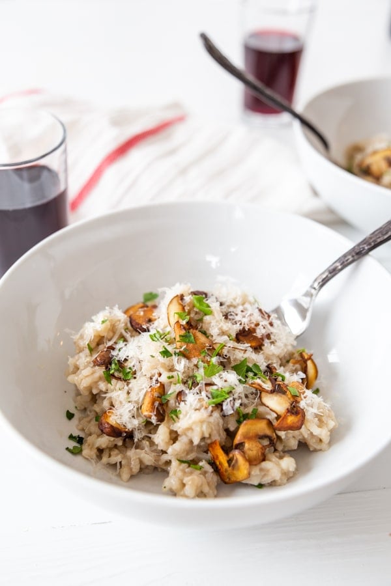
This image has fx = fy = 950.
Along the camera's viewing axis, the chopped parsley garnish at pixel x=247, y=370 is 0.54 metres out.
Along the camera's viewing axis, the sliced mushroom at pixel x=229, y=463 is 0.50 metres out.
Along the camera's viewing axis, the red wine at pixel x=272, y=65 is 0.89 metres out.
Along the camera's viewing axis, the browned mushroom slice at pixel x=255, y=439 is 0.51 metres out.
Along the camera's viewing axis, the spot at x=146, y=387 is 0.53 metres out.
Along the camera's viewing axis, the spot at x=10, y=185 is 0.65 metres out.
